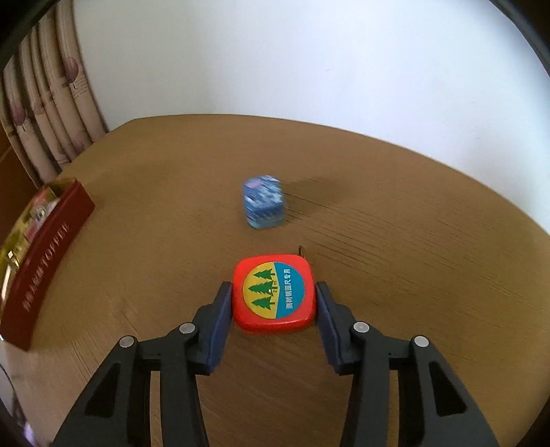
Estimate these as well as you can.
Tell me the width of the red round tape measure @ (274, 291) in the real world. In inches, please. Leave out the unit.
1.7
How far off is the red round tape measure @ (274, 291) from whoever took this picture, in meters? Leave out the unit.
0.105
